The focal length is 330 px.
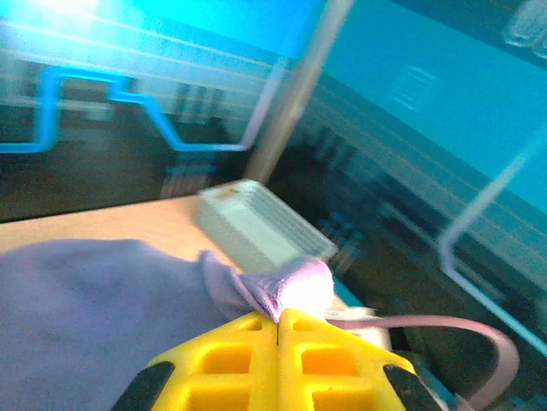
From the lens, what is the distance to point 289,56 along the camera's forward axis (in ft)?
2.581

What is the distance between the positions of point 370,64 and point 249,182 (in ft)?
1.345

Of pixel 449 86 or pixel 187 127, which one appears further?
pixel 187 127

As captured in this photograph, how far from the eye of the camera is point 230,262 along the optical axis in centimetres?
73.9

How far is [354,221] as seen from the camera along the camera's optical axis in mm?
822

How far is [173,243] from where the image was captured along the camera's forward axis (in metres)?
0.713

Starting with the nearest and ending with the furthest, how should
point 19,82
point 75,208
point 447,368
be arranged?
point 19,82, point 75,208, point 447,368

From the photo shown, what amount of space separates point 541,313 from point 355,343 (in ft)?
2.382

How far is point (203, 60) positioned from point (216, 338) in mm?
665

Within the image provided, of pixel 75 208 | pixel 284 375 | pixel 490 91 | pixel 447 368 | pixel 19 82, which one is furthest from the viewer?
pixel 447 368

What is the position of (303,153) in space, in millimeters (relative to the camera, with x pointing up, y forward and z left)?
(137, 891, -81)

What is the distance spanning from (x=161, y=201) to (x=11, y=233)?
0.998 ft

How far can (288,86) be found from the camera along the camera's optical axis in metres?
0.859

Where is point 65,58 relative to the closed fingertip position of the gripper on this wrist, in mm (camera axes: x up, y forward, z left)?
(252, 396, 311)

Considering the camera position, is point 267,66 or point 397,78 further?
point 267,66

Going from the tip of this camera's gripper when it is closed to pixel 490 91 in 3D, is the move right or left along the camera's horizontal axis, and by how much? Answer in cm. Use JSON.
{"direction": "right", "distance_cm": 39.5}

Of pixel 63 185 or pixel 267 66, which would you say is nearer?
pixel 63 185

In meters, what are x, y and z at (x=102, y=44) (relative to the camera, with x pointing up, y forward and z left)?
(0.248, 0.512, 0.265)

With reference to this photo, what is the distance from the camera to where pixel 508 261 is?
2.034ft

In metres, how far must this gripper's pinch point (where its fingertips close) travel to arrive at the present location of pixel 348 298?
0.783

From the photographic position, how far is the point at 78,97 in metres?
0.535

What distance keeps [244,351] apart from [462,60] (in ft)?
2.383

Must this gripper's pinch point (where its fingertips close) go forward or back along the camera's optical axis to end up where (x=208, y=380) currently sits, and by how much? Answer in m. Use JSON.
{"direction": "back", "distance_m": 0.034}

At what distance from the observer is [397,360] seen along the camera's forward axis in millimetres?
64

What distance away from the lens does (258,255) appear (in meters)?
0.695

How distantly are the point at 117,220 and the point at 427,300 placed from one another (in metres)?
0.692

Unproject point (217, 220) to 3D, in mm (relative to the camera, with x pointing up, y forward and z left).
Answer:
(-34, 739, 124)
